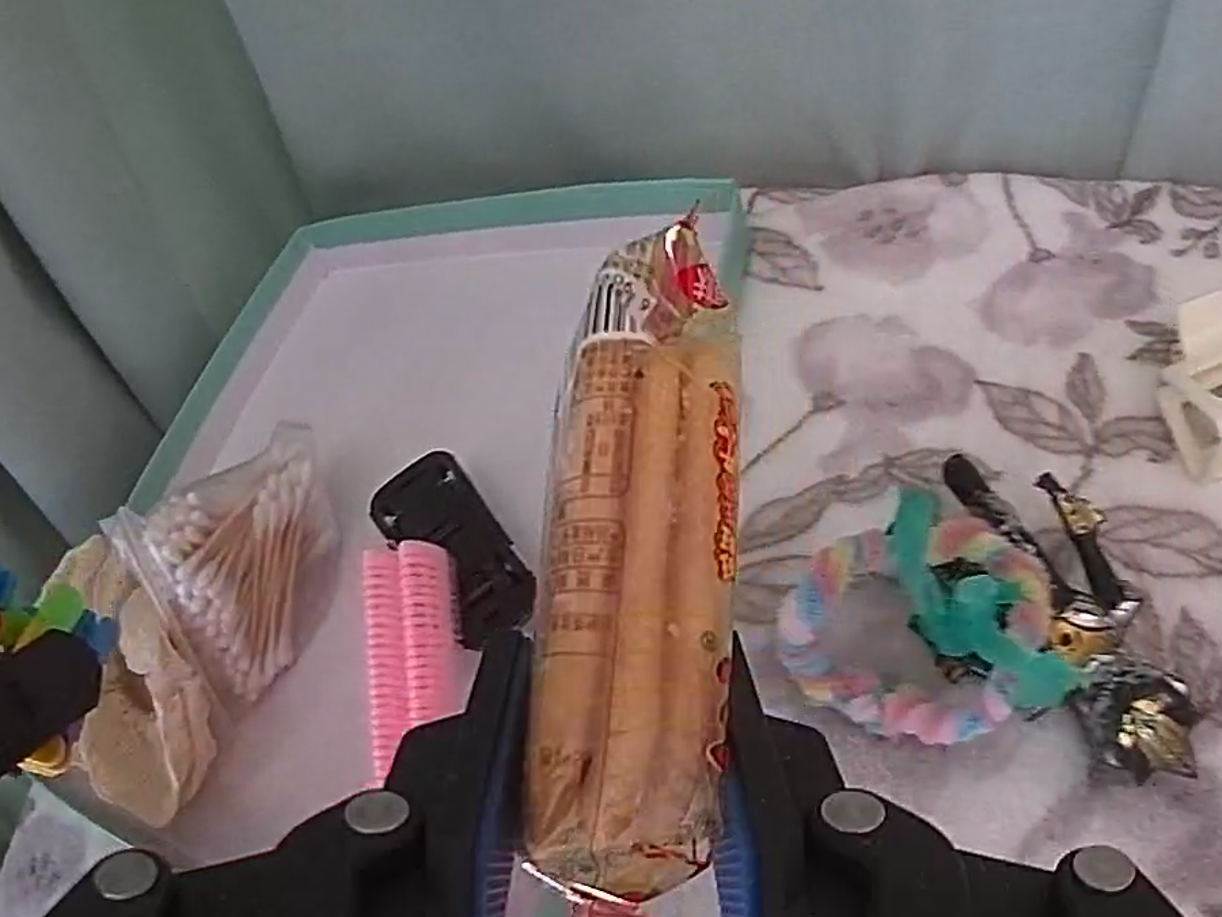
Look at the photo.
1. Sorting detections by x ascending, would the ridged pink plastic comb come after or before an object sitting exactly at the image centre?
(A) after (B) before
(B) before
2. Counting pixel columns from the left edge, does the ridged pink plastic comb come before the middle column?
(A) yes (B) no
(A) yes
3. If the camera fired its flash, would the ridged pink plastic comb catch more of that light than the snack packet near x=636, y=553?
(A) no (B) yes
(A) no
